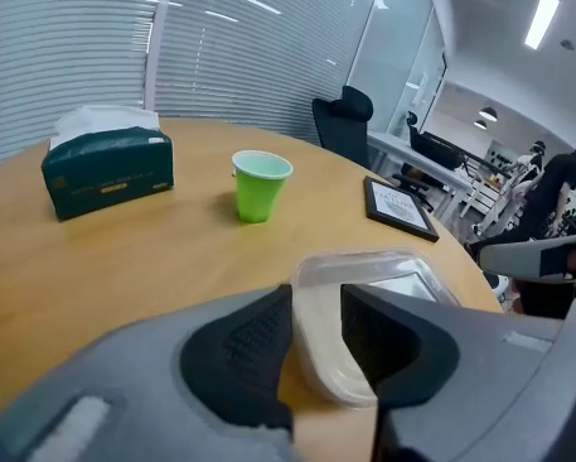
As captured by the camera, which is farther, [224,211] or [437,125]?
[437,125]

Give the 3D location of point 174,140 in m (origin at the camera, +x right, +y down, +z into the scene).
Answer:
(-0.275, -0.201, 0.391)

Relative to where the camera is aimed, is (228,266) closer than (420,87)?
Yes

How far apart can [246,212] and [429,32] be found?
283.3 cm

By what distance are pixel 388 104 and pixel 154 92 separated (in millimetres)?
1973

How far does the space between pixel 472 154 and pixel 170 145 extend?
15.225 ft

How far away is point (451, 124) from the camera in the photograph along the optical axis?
2.72 meters

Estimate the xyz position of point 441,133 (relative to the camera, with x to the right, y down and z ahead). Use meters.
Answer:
(3.301, -1.996, 2.954)

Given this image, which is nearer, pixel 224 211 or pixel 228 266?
pixel 228 266

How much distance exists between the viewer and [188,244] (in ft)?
0.66

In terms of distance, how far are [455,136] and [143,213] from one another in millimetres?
4876

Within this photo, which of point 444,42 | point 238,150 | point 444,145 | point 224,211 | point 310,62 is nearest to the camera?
point 224,211

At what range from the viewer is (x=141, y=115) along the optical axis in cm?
20.5

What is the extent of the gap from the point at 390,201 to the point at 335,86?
1.01 meters

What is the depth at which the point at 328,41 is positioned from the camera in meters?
0.69

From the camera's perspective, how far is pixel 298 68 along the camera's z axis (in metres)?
0.73

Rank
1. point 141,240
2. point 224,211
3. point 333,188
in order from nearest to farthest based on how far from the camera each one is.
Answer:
point 141,240
point 224,211
point 333,188

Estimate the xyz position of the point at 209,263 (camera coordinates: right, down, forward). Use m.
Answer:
(-0.079, 0.034, 0.193)

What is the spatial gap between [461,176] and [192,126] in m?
1.76

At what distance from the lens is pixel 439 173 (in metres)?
1.02

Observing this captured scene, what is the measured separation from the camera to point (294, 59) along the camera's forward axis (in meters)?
0.69

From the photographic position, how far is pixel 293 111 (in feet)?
2.97

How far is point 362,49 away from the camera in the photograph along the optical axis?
33.19 inches
